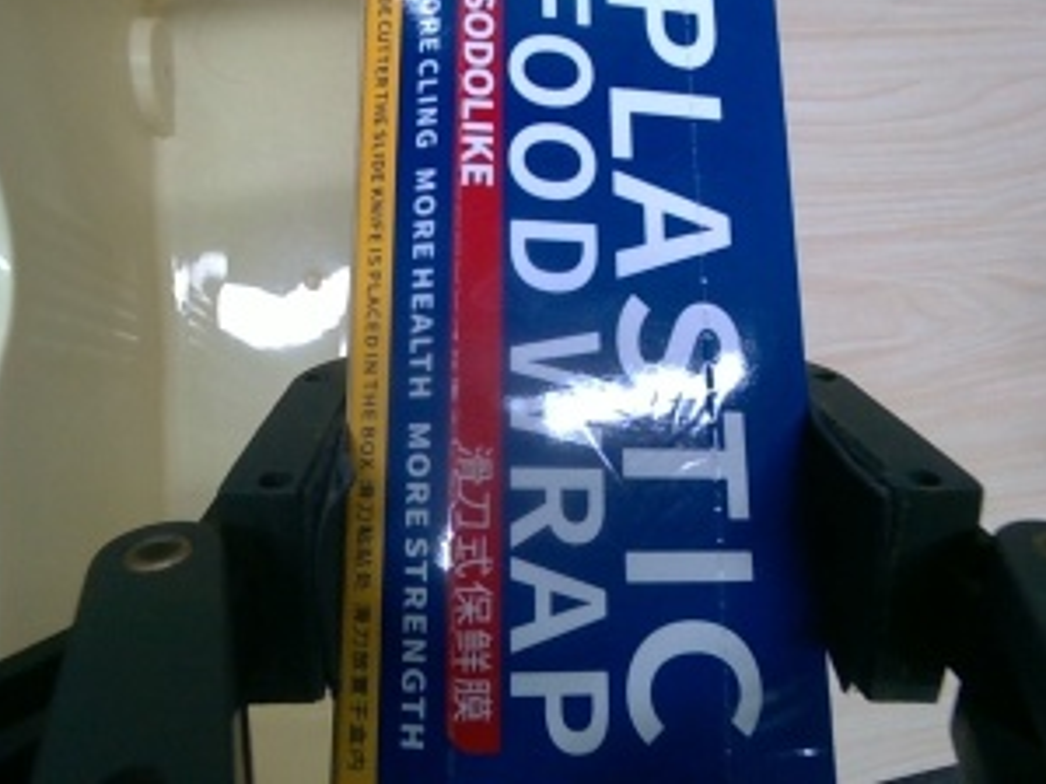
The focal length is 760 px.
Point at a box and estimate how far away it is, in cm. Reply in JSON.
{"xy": [582, 645], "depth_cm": 8.2}
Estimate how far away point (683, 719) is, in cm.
8.2
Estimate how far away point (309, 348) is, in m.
0.363
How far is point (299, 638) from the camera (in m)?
0.073
